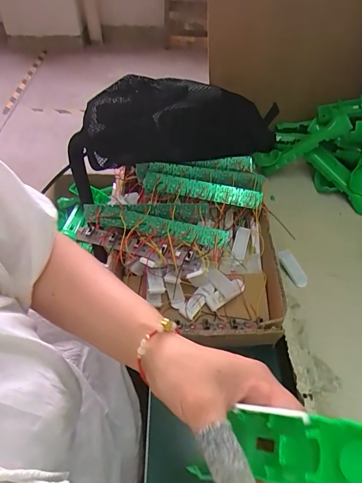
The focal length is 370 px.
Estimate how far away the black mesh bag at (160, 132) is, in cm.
50.7
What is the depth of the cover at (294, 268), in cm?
51.7
